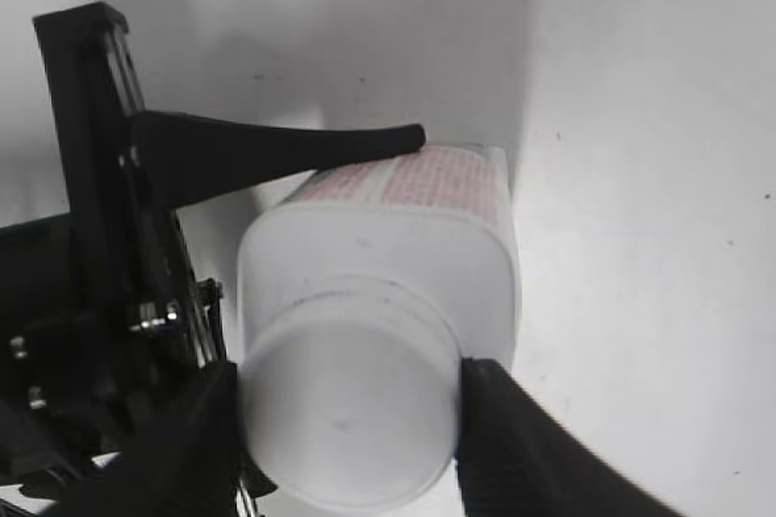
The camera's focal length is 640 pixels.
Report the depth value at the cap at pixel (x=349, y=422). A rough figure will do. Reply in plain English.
102mm or so.
